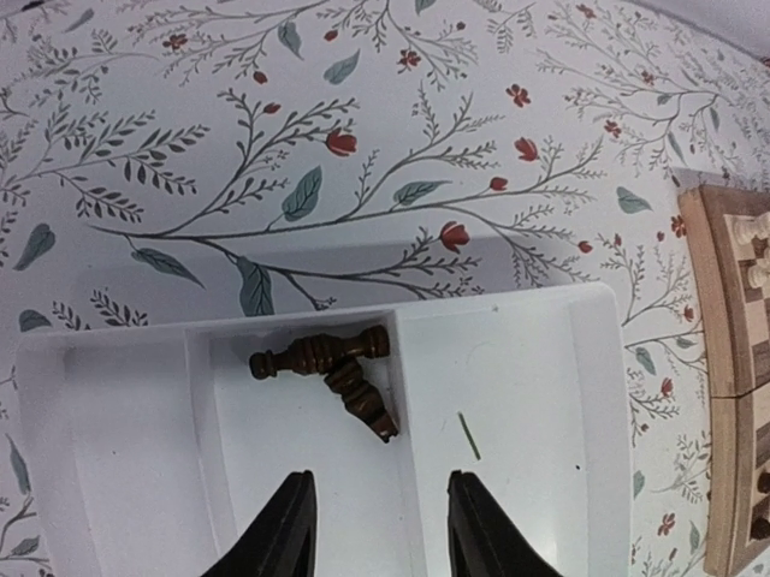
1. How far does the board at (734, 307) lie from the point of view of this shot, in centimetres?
around 19.7 cm
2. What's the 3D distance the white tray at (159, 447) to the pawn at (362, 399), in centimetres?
around 9.6 cm
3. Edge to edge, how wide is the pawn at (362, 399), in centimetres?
around 1.5 cm
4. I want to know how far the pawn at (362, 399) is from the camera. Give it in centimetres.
around 16.5 cm
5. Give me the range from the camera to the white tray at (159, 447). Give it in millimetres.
around 156 mm
